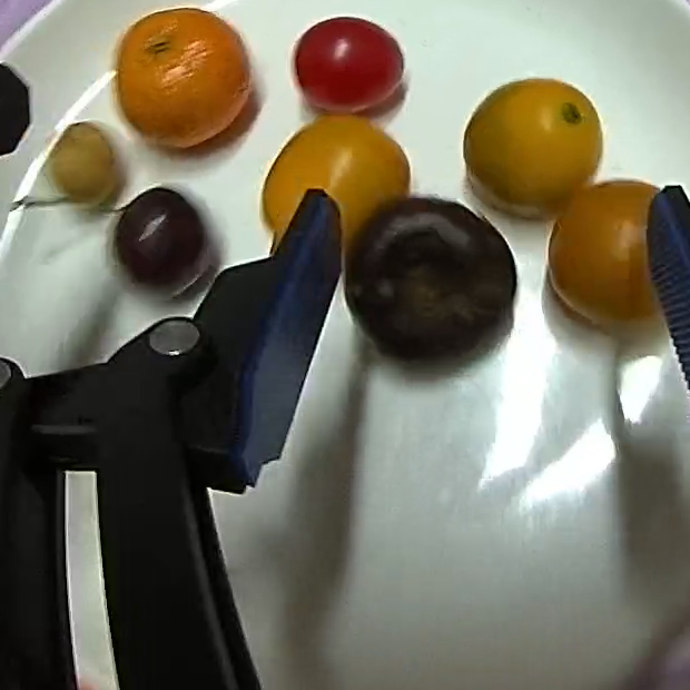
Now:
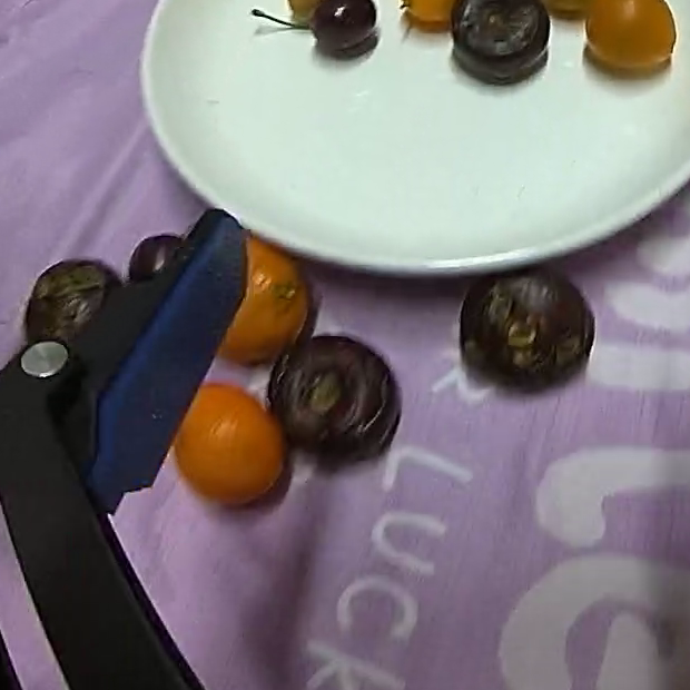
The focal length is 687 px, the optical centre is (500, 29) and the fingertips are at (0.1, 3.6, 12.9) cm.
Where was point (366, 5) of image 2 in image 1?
[191, 222]
